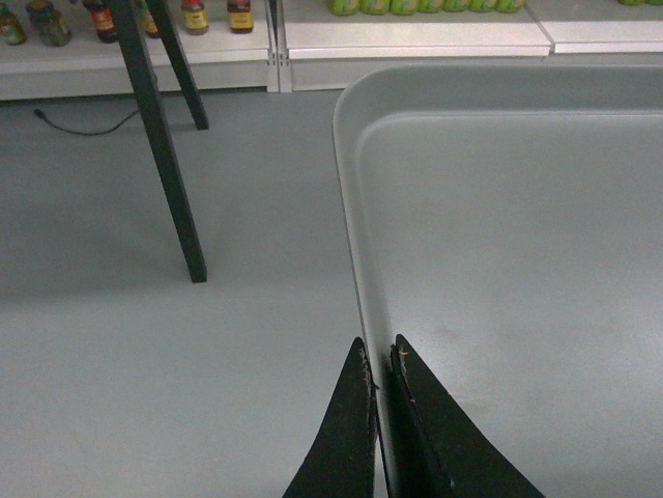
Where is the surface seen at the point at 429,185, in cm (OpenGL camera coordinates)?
(3.0, 2.3, -13.7)

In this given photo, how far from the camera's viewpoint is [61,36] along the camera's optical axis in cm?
125.4

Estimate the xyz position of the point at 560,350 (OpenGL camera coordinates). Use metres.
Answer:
(0.058, -0.025, -0.108)

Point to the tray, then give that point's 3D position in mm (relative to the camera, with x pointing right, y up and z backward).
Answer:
(518, 260), at (53, -1, -122)

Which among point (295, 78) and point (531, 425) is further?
point (295, 78)

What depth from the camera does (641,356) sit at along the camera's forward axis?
4.27 inches

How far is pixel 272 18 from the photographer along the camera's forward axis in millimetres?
1458

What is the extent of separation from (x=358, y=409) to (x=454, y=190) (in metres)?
0.09

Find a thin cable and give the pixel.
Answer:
[86,133]

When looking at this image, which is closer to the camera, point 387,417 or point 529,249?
point 387,417

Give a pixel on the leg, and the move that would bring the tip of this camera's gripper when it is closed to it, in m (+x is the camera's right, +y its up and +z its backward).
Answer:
(161, 145), offset (-0.353, 0.238, -0.715)

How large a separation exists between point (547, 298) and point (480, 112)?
0.08 metres

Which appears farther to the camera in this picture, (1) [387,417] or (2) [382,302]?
(2) [382,302]

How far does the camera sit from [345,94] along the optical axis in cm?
14.1

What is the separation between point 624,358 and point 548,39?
1646 millimetres

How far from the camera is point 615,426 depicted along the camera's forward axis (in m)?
0.10

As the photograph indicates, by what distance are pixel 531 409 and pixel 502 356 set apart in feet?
0.04

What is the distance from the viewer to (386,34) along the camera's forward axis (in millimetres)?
1379

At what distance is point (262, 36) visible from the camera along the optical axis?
1.34 metres

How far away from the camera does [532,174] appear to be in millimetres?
141
